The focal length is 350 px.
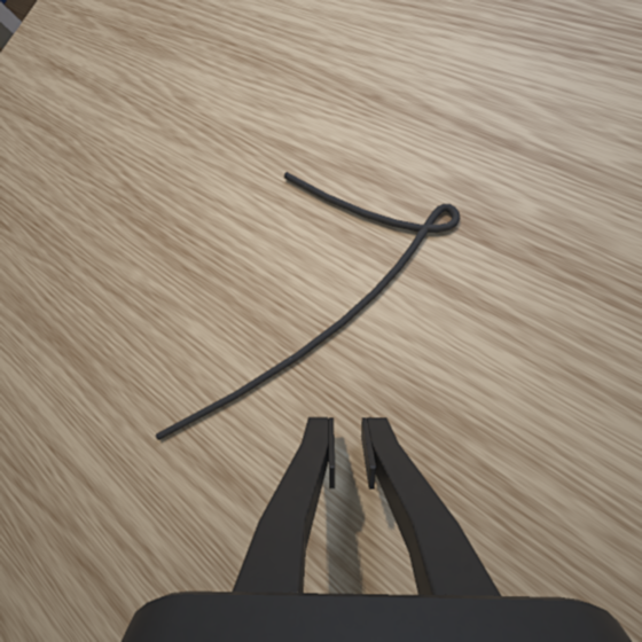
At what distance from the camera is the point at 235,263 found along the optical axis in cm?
21.3

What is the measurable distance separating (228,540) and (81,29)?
41.4 cm

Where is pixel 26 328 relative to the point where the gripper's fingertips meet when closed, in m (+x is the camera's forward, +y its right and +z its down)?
(0.079, -0.221, -0.046)

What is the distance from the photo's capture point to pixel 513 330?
0.166m

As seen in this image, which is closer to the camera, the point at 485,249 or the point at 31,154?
the point at 485,249

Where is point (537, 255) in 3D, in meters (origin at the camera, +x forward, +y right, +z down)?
(0.170, 0.106, -0.032)

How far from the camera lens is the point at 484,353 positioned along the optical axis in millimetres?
168

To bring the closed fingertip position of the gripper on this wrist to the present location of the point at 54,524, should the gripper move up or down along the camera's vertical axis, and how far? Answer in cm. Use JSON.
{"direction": "down", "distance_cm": 7.2}

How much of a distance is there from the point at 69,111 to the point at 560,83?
0.347 m

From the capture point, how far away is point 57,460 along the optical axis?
21.7 cm

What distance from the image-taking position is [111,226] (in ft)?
0.802

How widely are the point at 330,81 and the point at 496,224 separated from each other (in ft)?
0.459

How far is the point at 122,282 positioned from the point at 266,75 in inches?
6.75

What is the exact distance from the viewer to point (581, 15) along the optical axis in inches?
7.43

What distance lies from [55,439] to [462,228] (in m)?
0.276

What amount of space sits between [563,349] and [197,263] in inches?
8.08

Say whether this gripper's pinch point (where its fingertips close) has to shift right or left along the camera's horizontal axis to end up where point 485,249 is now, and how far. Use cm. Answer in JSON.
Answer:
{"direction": "right", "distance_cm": 7.1}

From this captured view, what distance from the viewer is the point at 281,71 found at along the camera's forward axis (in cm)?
23.3

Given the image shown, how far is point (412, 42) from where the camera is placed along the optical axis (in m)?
0.212

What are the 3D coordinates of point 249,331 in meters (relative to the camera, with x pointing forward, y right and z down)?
(0.201, -0.042, 0.006)

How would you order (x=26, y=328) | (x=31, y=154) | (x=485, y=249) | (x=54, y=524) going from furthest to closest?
(x=31, y=154), (x=26, y=328), (x=54, y=524), (x=485, y=249)

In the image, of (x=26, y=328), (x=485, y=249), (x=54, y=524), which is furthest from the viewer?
(x=26, y=328)

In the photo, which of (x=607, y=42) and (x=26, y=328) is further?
(x=26, y=328)

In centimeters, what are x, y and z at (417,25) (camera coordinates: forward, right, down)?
(21.4, 6.0, -18.2)

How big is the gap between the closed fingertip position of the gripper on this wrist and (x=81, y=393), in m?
0.175

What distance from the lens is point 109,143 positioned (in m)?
0.261
